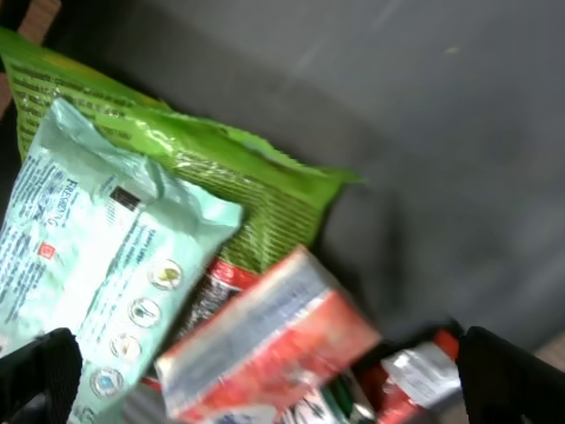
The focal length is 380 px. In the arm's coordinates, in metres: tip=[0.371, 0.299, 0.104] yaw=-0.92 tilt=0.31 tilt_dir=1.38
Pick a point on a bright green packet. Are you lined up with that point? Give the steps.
Bright green packet: pixel (214, 154)
Spot straight below the gripper: (293, 281)
Offset right in the picture ≈ -0.030 m
Offset up in the picture ≈ 0.043 m
Picture right, in the arm's axes = (cos(yaw), sin(yaw)) = (cos(-0.92), sin(-0.92)) = (0.606, -0.796)
Picture up, in the arm's axes = (-sin(yaw), cos(yaw)) = (0.796, 0.606)
Move = offset right × picture right + offset up × picture up = -0.030 × (0.606, -0.796) + 0.043 × (0.796, 0.606) = (0.016, 0.050) m
New position = tip + move = (0.371, 0.299) + (0.016, 0.050) = (0.387, 0.349) m
Distance to move = √(0.016² + 0.050²) = 0.052 m
Lined up (within 0.02 m)? 0.052 ≥ 0.02, so no
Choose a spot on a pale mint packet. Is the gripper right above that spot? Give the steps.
Pale mint packet: pixel (114, 230)
Spot straight below the gripper: (293, 281)
Offset right in the picture ≈ -0.064 m
Offset up in the picture ≈ 0.017 m
Picture right, in the arm's axes = (cos(yaw), sin(yaw)) = (cos(-0.92), sin(-0.92)) = (0.606, -0.796)
Picture up, in the arm's axes = (-sin(yaw), cos(yaw)) = (0.796, 0.606)
Move = offset right × picture right + offset up × picture up = -0.064 × (0.606, -0.796) + 0.017 × (0.796, 0.606) = (-0.025, 0.061) m
New position = tip + move = (0.371, 0.299) + (-0.025, 0.061) = (0.346, 0.360) m
Distance to move = √((-0.025)² + 0.061²) = 0.066 m
Lined up (within 0.02 m)? 0.066 ≥ 0.02, so no
